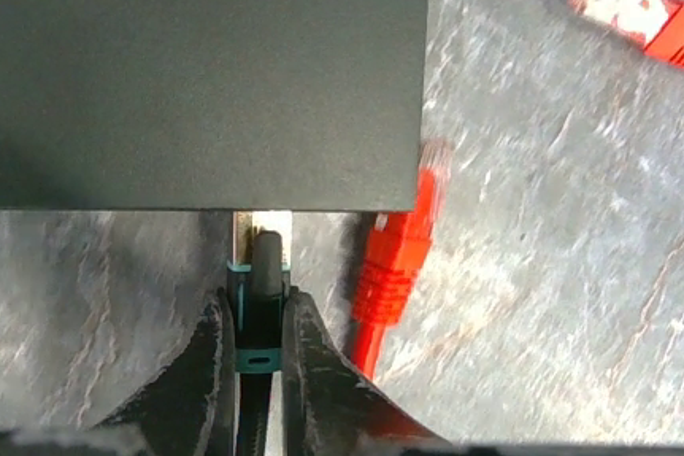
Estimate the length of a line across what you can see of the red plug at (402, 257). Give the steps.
Physical size ≈ 1.3 cm
Edge pixels: (367, 244), (423, 266)
Apparent size = √((423 − 367)² + (266 − 244)²) = 60 px
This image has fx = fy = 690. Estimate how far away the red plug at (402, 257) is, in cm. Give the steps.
Depth = focal length × physical size / apparent size = 690 × 1.3 / 60 = 14.9 cm
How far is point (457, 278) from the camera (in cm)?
16.6
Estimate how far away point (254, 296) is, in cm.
13.0
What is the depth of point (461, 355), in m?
0.169
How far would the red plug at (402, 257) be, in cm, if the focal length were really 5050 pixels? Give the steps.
Depth = focal length × physical size / apparent size = 5050 × 1.3 / 60 = 109.4 cm
